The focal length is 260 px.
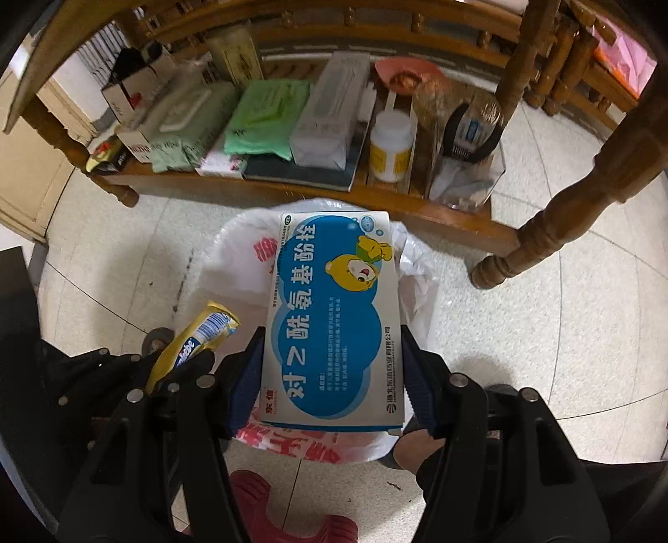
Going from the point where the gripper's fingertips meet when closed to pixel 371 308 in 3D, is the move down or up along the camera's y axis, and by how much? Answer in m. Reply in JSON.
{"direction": "up", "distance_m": 0.019}

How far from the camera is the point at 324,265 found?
0.402 ft

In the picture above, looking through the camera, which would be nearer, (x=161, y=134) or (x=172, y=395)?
(x=172, y=395)

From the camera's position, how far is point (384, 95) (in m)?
0.377

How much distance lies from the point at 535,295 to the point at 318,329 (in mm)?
535

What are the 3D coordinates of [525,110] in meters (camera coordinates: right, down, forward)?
(0.670, -0.556, 0.584)

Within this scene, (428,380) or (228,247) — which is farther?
(228,247)

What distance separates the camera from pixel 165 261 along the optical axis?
512 millimetres

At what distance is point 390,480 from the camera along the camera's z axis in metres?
0.345

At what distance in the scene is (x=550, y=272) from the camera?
0.430m

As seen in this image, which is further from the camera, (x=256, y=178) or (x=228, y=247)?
(x=256, y=178)

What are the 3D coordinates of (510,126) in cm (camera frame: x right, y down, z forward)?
(53.6, -43.0, 55.6)

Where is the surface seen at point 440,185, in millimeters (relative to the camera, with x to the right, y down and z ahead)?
(124, -97, 272)

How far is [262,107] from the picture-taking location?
0.960 ft

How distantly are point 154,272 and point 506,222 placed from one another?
82.1 centimetres

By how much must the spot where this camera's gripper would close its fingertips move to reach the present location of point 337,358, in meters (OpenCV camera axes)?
(0.000, 0.000, -0.029)

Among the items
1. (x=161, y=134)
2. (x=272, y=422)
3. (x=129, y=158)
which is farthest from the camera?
(x=129, y=158)

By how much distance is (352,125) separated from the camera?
291 mm

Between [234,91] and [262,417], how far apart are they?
18.51 inches

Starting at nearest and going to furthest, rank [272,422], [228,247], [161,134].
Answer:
[272,422], [228,247], [161,134]

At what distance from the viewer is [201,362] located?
14.1cm

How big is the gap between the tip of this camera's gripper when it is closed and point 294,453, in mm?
144

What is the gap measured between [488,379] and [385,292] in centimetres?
42.8

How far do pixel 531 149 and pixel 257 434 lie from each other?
891 mm

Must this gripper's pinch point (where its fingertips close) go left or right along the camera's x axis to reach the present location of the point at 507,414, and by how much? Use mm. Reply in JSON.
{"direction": "right", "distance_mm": 55}

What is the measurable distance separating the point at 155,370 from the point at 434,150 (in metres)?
0.322

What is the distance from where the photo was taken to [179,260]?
50.8 centimetres
